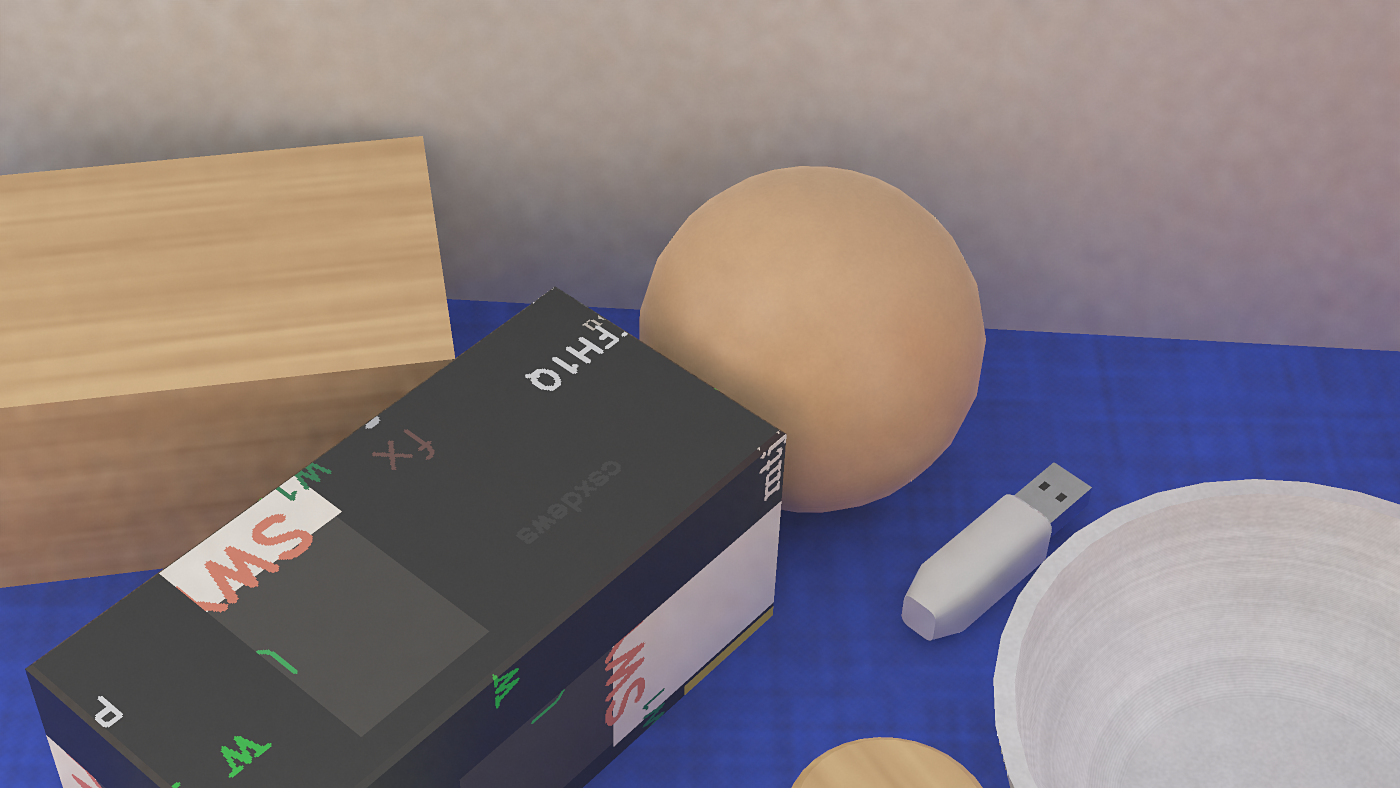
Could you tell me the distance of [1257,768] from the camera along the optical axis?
33.1 centimetres

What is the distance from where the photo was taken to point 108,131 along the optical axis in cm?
38.1

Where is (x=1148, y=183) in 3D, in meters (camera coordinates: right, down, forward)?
(0.077, -0.036, 0.377)

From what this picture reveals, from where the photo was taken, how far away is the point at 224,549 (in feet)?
0.997

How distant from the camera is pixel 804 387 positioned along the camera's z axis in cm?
33.2

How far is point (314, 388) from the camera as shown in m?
0.336

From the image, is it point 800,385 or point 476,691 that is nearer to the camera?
point 476,691

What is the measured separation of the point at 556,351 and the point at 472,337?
68mm

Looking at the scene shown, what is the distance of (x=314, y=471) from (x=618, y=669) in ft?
0.172

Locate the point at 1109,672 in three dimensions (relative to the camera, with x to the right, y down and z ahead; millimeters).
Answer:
(63, 43, 334)

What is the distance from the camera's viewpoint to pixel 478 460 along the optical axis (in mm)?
317

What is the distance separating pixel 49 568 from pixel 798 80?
146 mm

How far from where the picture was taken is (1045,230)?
385 mm

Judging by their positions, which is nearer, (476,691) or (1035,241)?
(476,691)

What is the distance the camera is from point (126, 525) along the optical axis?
35.0 centimetres

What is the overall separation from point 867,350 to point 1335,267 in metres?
0.105

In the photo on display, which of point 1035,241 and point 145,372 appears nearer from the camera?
point 145,372
